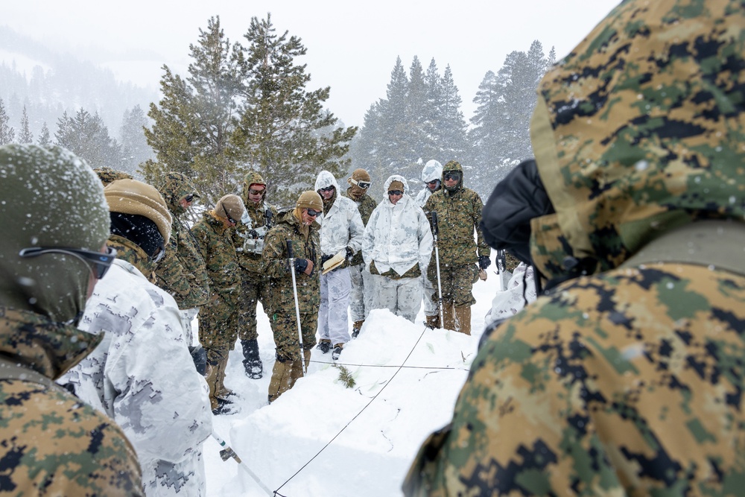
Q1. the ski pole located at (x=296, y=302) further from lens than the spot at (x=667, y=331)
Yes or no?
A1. Yes.

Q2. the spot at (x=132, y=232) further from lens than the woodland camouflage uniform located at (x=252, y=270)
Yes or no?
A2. No.

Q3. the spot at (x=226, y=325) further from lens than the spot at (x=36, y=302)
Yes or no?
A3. Yes.

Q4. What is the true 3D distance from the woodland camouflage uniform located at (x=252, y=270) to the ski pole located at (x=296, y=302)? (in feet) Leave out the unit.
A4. 2.1

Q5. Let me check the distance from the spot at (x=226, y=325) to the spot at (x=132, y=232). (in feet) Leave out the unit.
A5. 7.2

